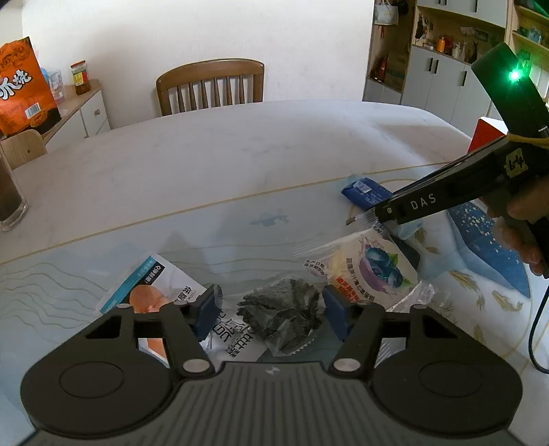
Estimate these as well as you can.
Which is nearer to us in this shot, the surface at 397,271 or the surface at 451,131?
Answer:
the surface at 397,271
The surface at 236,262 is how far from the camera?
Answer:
approx. 20.7 cm
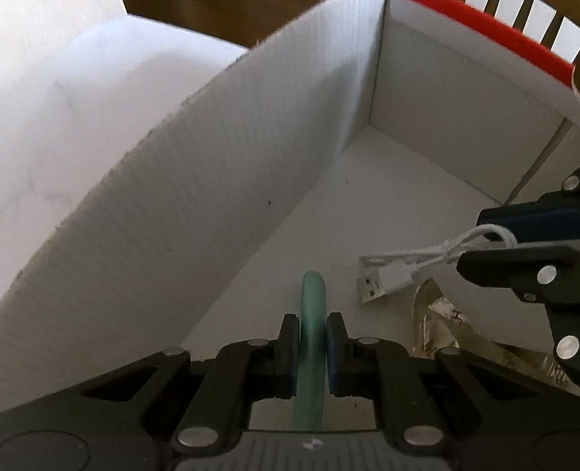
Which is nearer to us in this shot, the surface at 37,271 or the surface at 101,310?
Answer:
the surface at 37,271
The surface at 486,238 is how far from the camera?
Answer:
approx. 13.9 cm
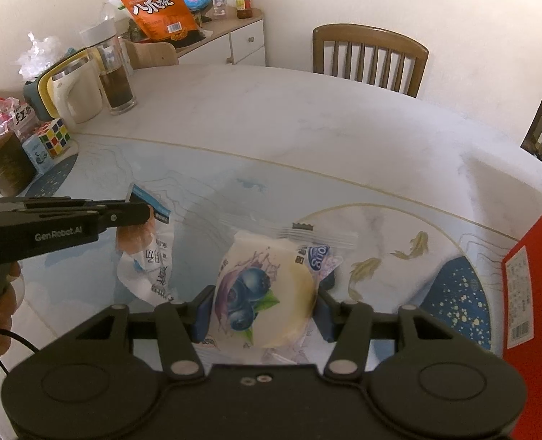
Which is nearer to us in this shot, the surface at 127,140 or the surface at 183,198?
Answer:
the surface at 183,198
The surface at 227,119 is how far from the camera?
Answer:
approx. 39.3 cm
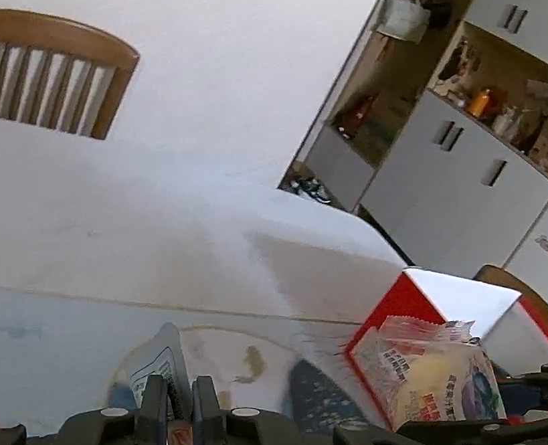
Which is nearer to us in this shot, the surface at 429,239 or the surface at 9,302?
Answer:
the surface at 9,302
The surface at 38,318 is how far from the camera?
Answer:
approx. 33.1 cm
